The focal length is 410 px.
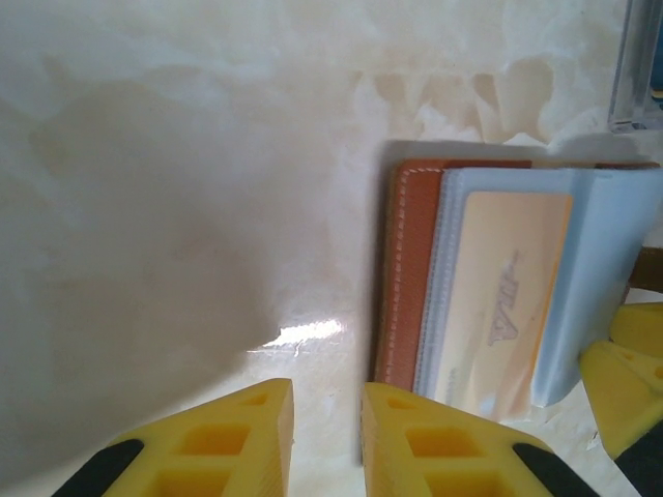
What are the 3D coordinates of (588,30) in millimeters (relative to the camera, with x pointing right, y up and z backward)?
(93, 78, -141)

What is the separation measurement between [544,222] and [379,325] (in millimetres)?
68

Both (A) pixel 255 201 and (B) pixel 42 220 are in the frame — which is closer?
(B) pixel 42 220

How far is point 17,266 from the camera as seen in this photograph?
7.3cm

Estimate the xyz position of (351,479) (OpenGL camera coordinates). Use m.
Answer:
(0.009, -0.076, -0.135)

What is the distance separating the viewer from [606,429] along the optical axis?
0.151 meters

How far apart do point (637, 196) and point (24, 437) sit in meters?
0.211

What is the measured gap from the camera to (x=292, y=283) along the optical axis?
10.4 centimetres

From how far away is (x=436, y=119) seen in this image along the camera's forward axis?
11.6 centimetres

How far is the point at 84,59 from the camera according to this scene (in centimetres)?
7.1

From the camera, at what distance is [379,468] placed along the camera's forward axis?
0.067 meters

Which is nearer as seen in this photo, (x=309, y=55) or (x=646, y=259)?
(x=309, y=55)

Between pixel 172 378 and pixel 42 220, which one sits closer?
pixel 42 220

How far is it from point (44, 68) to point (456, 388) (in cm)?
13.6

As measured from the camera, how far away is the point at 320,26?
9.1 cm

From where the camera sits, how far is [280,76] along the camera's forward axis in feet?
0.294

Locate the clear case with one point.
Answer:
(637, 62)

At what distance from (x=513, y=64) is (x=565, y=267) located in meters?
0.075
